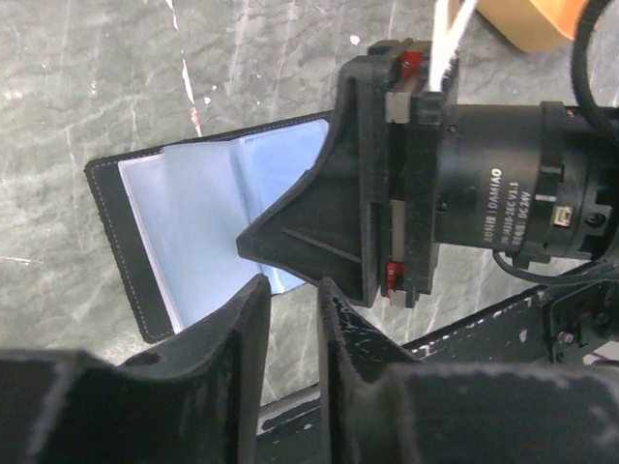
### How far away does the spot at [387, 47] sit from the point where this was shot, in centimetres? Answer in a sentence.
The camera is separated from the spot at [387, 47] by 16.1 centimetres.

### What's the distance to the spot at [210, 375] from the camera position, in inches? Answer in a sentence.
The distance between the lens and the spot at [210, 375] is 2.4 inches.

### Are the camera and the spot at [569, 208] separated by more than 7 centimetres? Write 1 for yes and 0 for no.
1

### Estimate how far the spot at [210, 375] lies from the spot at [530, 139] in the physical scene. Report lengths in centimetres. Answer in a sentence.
The spot at [530, 139] and the spot at [210, 375] sit about 12.9 centimetres from each other.

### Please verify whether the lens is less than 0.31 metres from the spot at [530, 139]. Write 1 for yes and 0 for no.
1

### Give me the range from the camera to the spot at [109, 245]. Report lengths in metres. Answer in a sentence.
Relative to the camera, the spot at [109, 245] sits at a depth of 0.225 metres.

